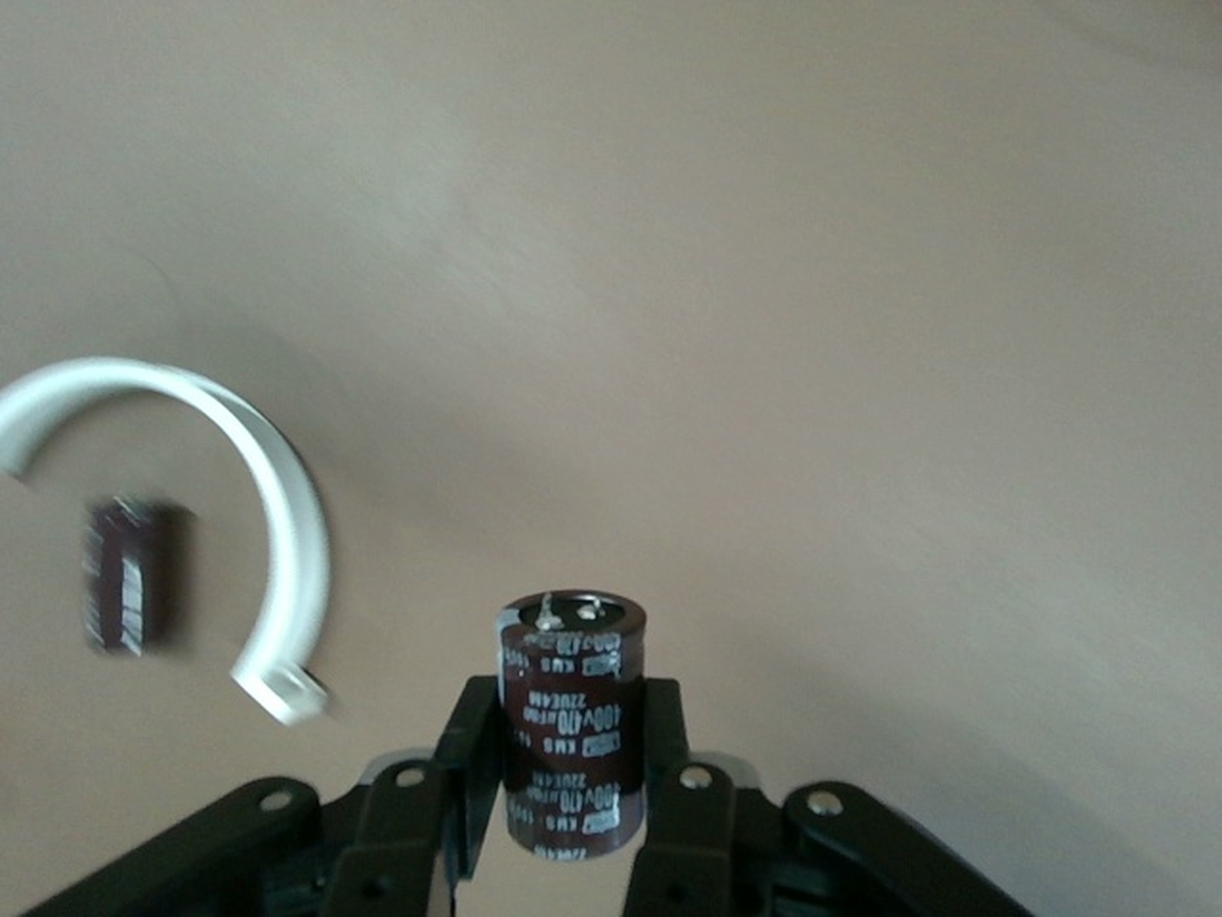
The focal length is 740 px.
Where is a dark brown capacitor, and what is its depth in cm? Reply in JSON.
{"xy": [571, 709], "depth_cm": 13.7}
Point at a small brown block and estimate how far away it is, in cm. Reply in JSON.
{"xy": [132, 575], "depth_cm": 30.5}
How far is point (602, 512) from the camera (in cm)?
30.4
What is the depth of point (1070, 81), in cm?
27.7
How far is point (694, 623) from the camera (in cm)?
30.2
